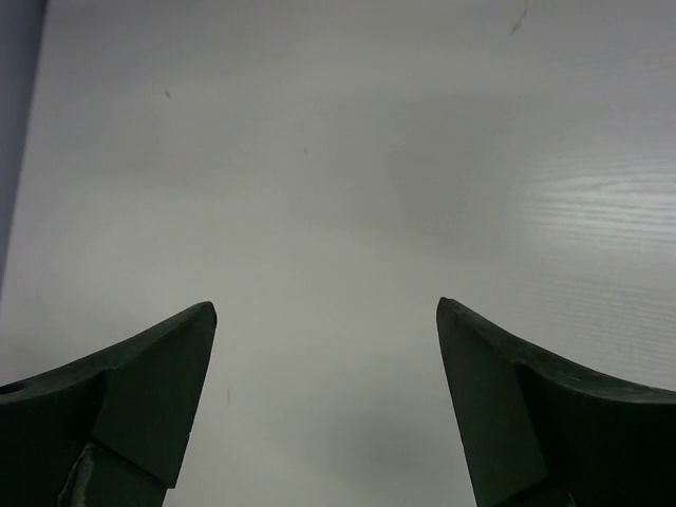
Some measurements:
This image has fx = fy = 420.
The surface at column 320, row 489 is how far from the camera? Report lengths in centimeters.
32.9 cm

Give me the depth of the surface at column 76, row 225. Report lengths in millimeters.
511 mm

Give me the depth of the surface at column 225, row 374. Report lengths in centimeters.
38.3 cm

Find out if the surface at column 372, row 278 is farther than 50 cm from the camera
nope

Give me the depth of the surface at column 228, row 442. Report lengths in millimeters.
374 mm

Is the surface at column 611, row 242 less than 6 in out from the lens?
nope

